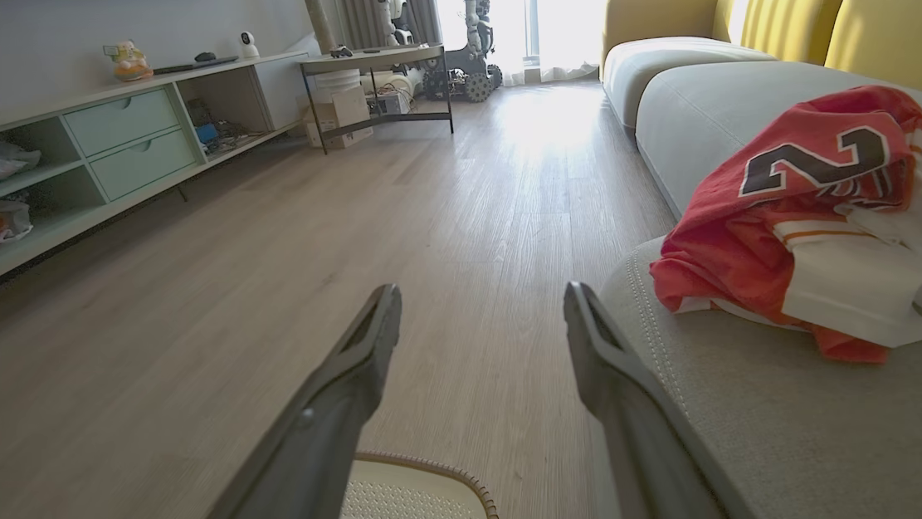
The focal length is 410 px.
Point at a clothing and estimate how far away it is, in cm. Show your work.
Pixel: (806, 245)
Edge pixels: (767, 128), (840, 359)
Span in pixels = √((840 - 767)² + (359 - 128)²) = 242 px
Actual span ≈ 17.0 cm
Depth = focal length · actual span / span in pixels = 410 · 17.0 / 242 = 28.8 cm
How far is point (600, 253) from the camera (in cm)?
111.8
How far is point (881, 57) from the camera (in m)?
1.134
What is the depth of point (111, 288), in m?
1.258
